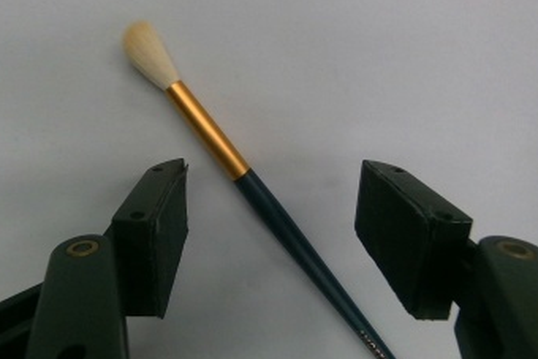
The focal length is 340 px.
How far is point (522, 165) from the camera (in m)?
0.140
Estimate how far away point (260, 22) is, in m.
0.117
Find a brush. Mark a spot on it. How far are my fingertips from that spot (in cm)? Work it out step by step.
Where the fingertips would meet: at (269, 186), depth ≈ 11.2 cm
Brush: at (141, 41), depth ≈ 10.5 cm
Forward = object depth - fingertip depth = 10.5 - 11.2 = -0.7 cm
Right of the fingertips ≈ -4.0 cm
Down from the fingertips ≈ -4.4 cm
Straight-line distance = sqrt(forward^2 + right^2 + down^2) = sqrt((-0.7)^2 + (-4.0)^2 + (-4.4)^2) = 6.0 cm
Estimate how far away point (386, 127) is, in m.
0.128
